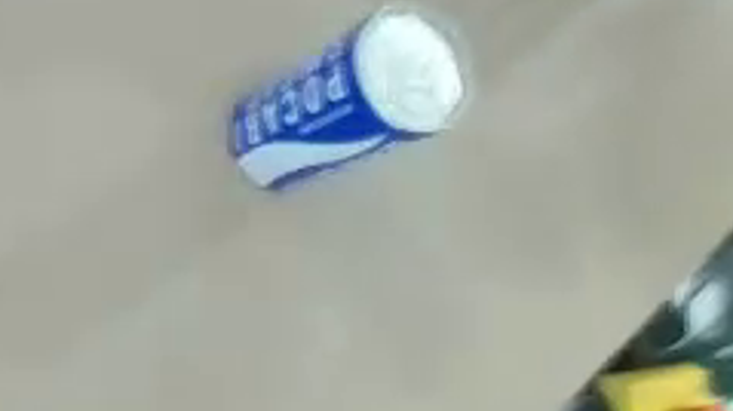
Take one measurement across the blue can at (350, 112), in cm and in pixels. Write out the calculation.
Real size ≈ 4.7 cm
Edges: (314, 56), (376, 152)
Size in the image = √((376 - 314)² + (152 - 56)²) = 114 px
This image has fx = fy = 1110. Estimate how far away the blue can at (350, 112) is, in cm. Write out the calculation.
Depth = focal length × real size / size in the image = 1110 × 4.7 / 114 = 45.8 cm
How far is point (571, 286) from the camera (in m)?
0.60
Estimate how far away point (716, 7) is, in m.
0.66
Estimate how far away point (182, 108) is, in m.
0.52
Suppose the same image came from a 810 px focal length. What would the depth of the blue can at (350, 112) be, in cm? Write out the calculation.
Depth = focal length × real size / size in the image = 810 × 4.7 / 114 = 33.4 cm
